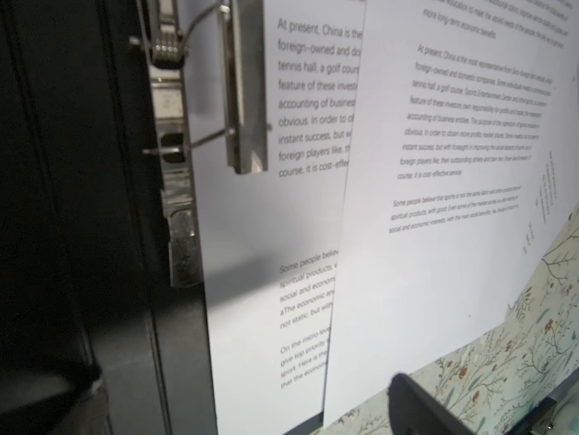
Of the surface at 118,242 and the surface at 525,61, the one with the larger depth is the surface at 525,61.
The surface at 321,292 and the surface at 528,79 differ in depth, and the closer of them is the surface at 321,292.
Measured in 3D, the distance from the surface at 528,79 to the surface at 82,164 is 9.5 inches.
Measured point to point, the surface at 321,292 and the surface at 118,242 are 3.6 inches apart.
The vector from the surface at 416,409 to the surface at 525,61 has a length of 7.7 inches.
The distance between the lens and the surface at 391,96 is 5.2 inches.
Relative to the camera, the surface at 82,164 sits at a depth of 2.7 inches.
